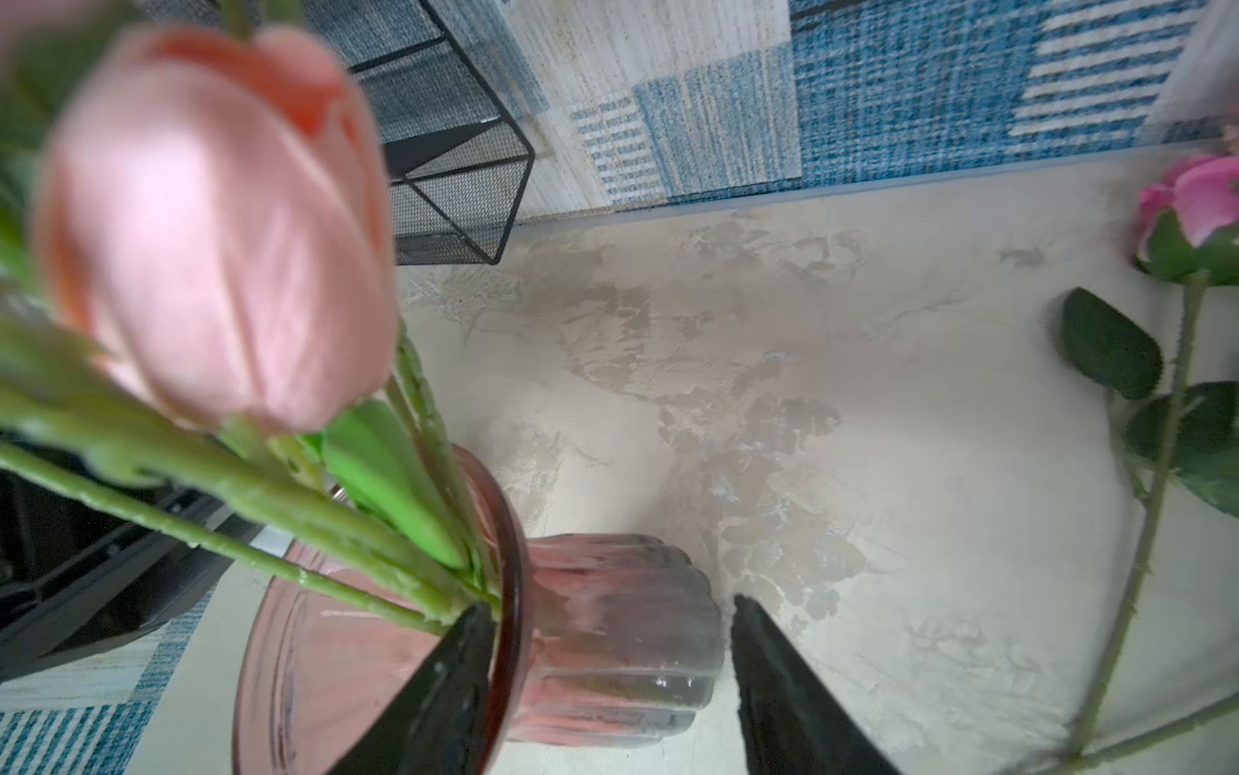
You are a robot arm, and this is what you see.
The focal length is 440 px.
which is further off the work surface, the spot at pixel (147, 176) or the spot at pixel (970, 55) The spot at pixel (147, 176)
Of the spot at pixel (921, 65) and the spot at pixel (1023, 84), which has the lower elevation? The spot at pixel (1023, 84)
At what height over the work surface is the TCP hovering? 0.209 metres
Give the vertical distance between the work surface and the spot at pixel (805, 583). 0.000 metres
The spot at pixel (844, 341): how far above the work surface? 0.000 metres
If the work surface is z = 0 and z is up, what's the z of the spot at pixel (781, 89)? 0.069 metres
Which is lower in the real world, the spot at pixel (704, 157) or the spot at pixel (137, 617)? The spot at pixel (704, 157)
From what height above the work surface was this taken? 0.305 metres
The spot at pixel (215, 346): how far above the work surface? 0.288 metres
